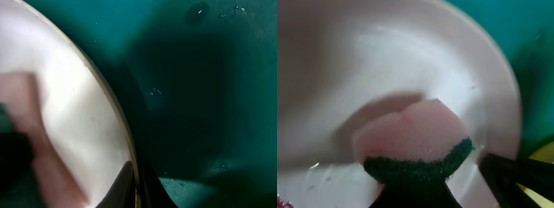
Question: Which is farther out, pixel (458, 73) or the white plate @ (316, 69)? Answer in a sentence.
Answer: Looking at pixel (458, 73) and the white plate @ (316, 69), the one further back is pixel (458, 73).

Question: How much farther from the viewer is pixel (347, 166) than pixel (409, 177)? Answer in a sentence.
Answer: How much farther pixel (347, 166) is than pixel (409, 177) from the camera: 1.1 inches.

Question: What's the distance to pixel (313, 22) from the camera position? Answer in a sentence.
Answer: The camera is separated from pixel (313, 22) by 2.7 inches.

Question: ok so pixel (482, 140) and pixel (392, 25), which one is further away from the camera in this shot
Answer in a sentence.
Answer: From the camera's viewpoint, the farther of pixel (482, 140) and pixel (392, 25) is pixel (482, 140).

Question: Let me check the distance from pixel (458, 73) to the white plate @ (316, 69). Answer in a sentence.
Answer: The white plate @ (316, 69) lies at a distance from pixel (458, 73) of about 2.8 inches.

